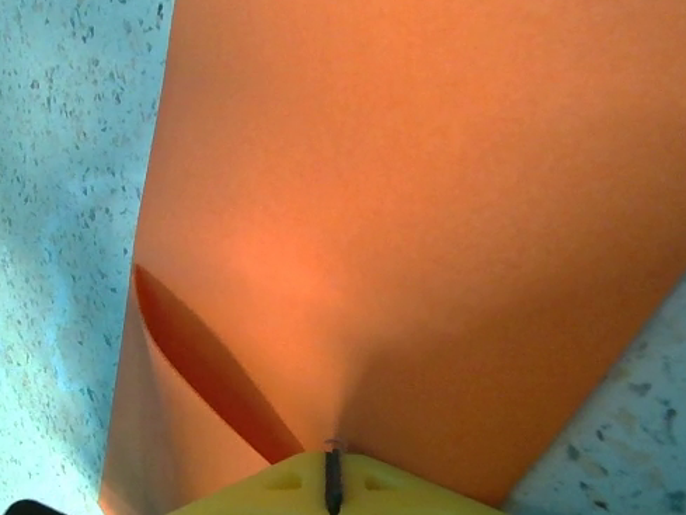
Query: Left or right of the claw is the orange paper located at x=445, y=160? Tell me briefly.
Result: Right.
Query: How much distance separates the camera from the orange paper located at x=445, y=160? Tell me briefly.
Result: Approximately 7.1 centimetres.
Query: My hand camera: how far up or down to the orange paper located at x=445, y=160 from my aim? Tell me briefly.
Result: Go 5.5 centimetres up.
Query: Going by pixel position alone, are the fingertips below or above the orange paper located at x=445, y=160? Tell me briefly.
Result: The fingertips appear below the orange paper located at x=445, y=160 in the image.
